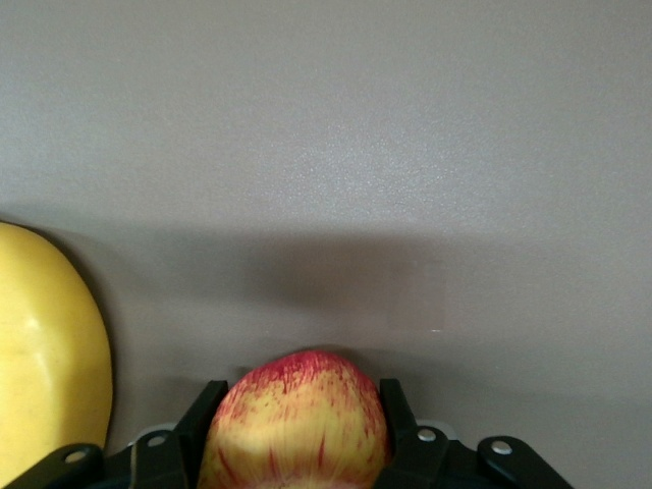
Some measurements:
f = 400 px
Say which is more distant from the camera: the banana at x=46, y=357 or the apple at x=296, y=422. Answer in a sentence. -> The banana is the more distant one.
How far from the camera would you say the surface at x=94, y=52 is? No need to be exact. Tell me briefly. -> About 16 cm.
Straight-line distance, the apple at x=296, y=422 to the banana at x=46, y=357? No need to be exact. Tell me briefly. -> About 10 cm, straight-line.
